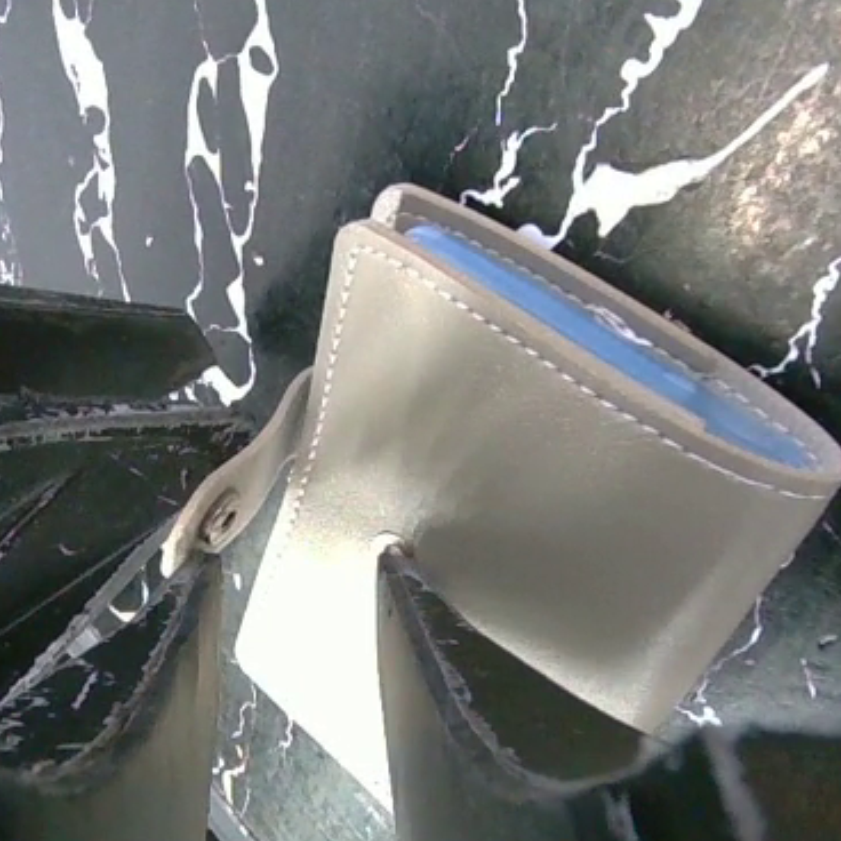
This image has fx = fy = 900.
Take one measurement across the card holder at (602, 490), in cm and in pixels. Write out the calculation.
True size ≈ 7.2 cm
Edge pixels: (306, 402), (696, 681)
Size in pixels = sqrt((696 - 306)^2 + (681 - 402)^2) = 480 px
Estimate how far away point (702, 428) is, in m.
0.105
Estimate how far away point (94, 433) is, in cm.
14.1
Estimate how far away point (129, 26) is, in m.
0.191
